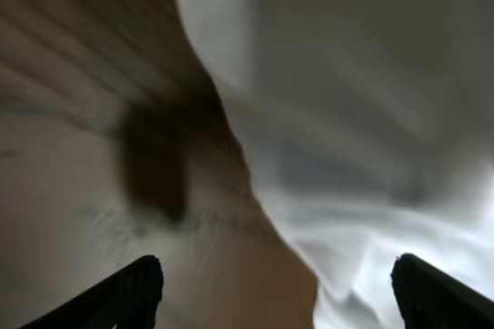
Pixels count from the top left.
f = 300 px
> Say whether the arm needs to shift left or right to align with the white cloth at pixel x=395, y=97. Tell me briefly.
Right, I think.
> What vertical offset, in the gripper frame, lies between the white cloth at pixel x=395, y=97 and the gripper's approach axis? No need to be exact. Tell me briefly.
Roughly 47 mm up.
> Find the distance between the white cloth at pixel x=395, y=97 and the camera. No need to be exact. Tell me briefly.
Somewhere near 106 mm.
